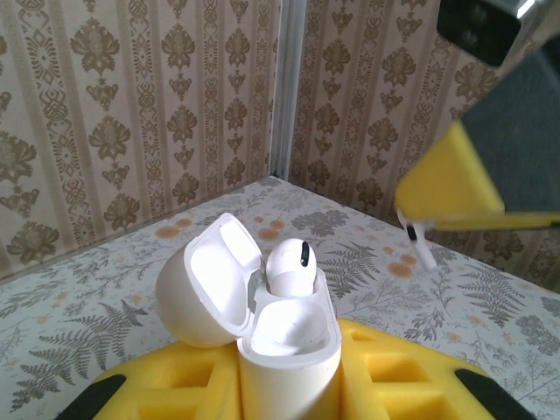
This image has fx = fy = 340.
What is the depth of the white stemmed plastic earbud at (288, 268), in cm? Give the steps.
Real size ≈ 1.4 cm
Edge pixels: (266, 268), (316, 268)
Size in the image = 316 - 266 = 50 px
Distance from the camera = focal length * real size / size in the image = 340 * 1.4 / 50 = 9.5 cm
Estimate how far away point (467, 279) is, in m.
0.57
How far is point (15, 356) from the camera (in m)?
0.37
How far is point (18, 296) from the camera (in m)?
0.45
